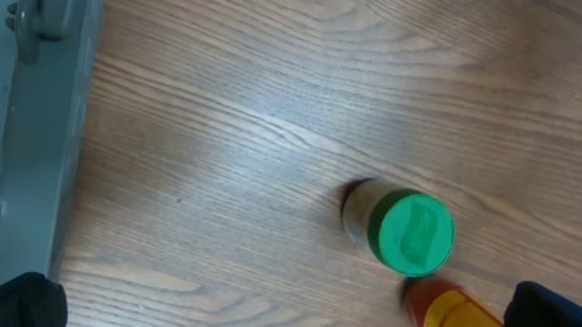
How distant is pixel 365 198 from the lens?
408mm

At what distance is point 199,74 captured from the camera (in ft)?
1.317

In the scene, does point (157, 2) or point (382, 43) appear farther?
point (382, 43)

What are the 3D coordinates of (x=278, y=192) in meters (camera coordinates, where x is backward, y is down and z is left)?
(-0.429, 0.026, 0.011)

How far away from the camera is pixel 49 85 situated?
0.226 metres

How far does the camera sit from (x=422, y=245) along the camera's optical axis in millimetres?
374

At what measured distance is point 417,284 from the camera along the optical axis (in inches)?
18.30

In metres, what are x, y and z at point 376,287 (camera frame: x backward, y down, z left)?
(-0.462, 0.119, -0.083)

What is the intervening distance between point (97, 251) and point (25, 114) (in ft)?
0.661

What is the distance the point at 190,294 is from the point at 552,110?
40.7 centimetres

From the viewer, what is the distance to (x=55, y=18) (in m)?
0.203

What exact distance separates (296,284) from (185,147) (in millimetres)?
163

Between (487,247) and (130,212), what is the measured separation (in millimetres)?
352

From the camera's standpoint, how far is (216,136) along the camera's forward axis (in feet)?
1.346

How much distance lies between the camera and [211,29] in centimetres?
40.0

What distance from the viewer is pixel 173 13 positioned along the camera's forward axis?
39.1 cm

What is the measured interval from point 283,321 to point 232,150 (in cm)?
16.7

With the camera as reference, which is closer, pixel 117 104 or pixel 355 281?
pixel 117 104

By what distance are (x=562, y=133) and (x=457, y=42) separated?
0.509 feet

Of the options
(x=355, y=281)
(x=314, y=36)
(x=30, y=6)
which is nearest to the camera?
(x=30, y=6)

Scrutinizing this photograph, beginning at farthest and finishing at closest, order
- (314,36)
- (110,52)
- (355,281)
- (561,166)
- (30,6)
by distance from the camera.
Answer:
(561,166), (355,281), (314,36), (110,52), (30,6)

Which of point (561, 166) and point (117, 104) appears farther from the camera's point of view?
point (561, 166)

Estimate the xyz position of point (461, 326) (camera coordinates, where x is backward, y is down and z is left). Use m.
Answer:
(-0.398, 0.135, -0.141)
